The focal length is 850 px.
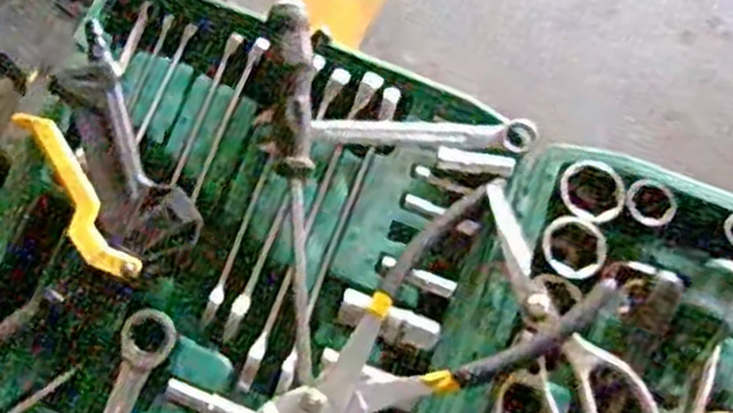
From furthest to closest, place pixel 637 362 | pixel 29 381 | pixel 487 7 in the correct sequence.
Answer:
1. pixel 487 7
2. pixel 637 362
3. pixel 29 381

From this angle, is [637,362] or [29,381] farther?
[637,362]

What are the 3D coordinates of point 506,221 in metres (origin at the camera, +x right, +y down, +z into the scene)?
(0.086, 0.009, 0.575)

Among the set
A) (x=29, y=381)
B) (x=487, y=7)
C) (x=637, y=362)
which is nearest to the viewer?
(x=29, y=381)

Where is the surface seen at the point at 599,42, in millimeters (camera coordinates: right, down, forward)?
(386, -283, 1546)

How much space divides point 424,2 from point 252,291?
105.0cm

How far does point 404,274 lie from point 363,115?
0.375 ft

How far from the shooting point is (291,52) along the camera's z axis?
552 millimetres

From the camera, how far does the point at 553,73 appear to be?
5.009 feet

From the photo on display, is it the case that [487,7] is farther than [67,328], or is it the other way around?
[487,7]

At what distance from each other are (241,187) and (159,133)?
0.068 m

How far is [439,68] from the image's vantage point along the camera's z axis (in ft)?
4.823

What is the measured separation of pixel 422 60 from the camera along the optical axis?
57.77 inches

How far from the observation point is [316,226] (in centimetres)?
57.0

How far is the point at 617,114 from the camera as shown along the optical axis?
1529 millimetres

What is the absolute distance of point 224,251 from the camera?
1.813 ft

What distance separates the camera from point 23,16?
116.4cm

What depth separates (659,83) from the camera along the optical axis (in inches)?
61.46

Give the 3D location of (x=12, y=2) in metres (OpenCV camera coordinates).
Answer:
(-0.514, -0.299, 1.159)

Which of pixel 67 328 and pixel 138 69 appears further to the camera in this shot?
pixel 138 69

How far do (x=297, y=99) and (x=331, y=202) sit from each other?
2.89 inches

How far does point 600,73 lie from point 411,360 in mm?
1101

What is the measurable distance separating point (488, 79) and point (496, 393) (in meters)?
1.012
